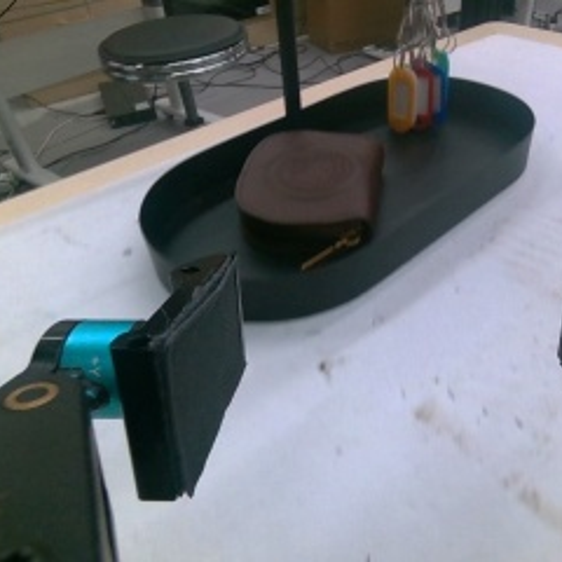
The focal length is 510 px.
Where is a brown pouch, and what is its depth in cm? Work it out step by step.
Pixel: (307, 188)
Edges: (235, 194), (377, 204)
Size in the image = sqrt((377 - 235)^2 + (204 - 194)^2) = 142 px
True size ≈ 8.4 cm
Distance = focal length * true size / size in the image = 510 * 8.4 / 142 = 30.2 cm
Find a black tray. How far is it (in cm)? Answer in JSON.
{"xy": [455, 162], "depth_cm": 37.5}
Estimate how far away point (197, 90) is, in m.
2.217
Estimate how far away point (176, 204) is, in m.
0.326
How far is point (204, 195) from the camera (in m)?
0.344
